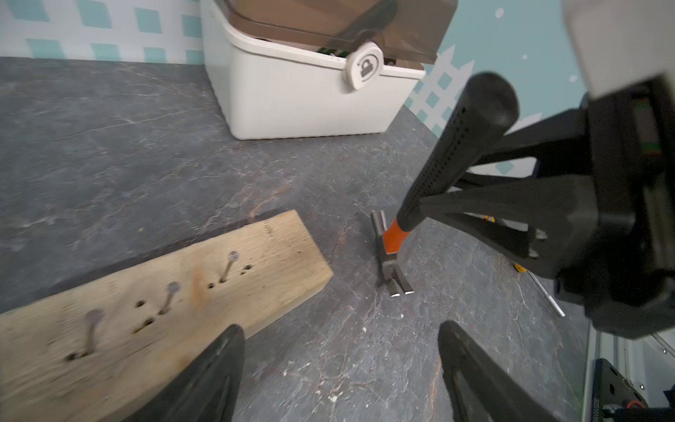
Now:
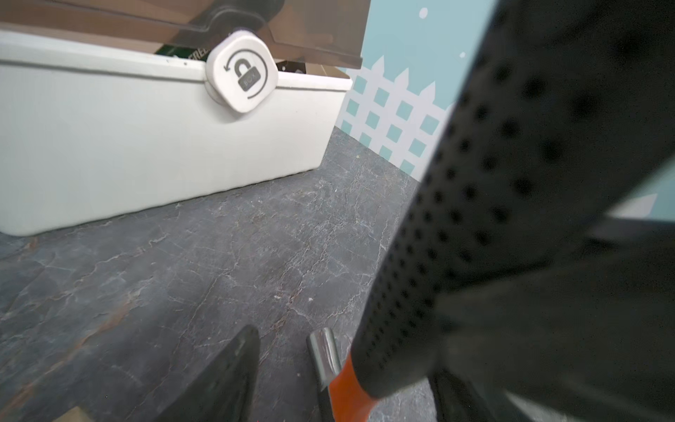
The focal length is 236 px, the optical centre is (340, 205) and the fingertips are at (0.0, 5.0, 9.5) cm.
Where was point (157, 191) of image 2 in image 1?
[296, 129]
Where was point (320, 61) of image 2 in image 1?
[407, 58]
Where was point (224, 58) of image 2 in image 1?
[358, 59]
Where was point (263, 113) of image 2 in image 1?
[366, 89]
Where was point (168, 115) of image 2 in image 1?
[320, 86]
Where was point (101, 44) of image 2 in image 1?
[298, 47]
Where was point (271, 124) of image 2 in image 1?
[368, 96]
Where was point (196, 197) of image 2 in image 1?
[310, 137]
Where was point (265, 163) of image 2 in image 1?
[354, 122]
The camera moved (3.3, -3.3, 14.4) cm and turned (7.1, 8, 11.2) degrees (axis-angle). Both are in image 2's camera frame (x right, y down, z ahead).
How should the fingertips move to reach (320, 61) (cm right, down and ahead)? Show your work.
Same point in image 1: (407, 58)
Lens distortion: small, but non-square pixels can throw off triangulation
Depth by eye ≈ 24.0 cm
Right of the camera ≈ -2.1 cm
Down from the camera ≈ -13.7 cm
Offset = (right, down, depth) − fingertips = (-2.1, -13.7, 24.0) − (0.0, 5.0, 9.5) = (-2.1, -18.7, 14.5) cm
Would closing now pinch that exact spot? no
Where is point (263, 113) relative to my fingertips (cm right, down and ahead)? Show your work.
Same point in image 1: (366, 89)
Lens distortion: small
Corrected for the turn = (366, 89) rotated by (-7.1, -8, -11.2) degrees = (314, 124)
Shift in x = 314 − 263 = 51 px
Pixels from centre = 314 − 340 = -26 px
Depth = (focal length × move right − pixels from centre × move ahead) / shift = (236 × 3.3 − (-26) × 14.4) / 51 = (778.8 − (-374.4)) / 51 = 1153.2 / 51 = 22.6 cm
Right of the camera ≈ -7.3 cm
Down from the camera ≈ -8.2 cm
Offset = (right, down, depth) − fingertips = (-7.3, -8.2, 22.6) − (0.0, 5.0, 9.5) = (-7.3, -13.2, 13.1) cm
Would closing now pinch that exact spot? no
